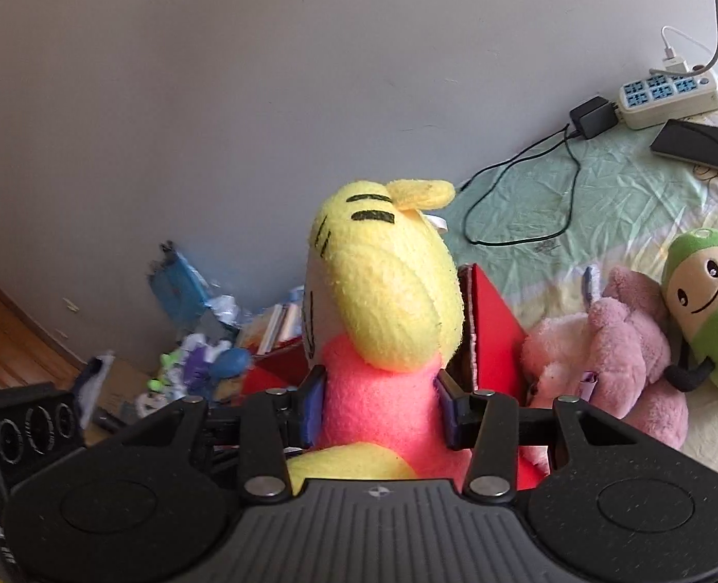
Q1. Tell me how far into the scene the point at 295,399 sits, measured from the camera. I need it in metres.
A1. 0.102 m

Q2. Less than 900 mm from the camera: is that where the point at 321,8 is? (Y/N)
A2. Y

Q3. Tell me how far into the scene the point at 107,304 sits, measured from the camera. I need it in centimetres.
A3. 132.2 cm

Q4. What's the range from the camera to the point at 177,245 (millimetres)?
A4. 945 mm

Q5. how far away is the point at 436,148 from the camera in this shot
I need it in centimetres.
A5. 61.2 cm

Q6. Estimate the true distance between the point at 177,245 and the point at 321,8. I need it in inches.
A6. 27.8 in

